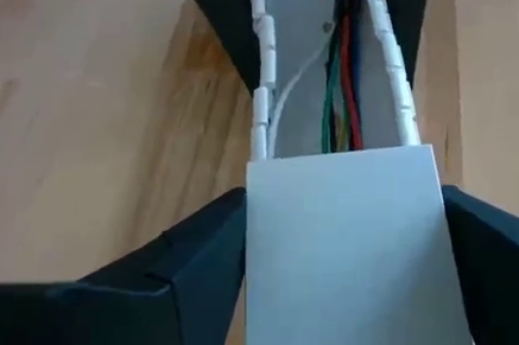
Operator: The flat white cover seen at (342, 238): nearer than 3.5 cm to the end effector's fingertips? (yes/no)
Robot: Yes
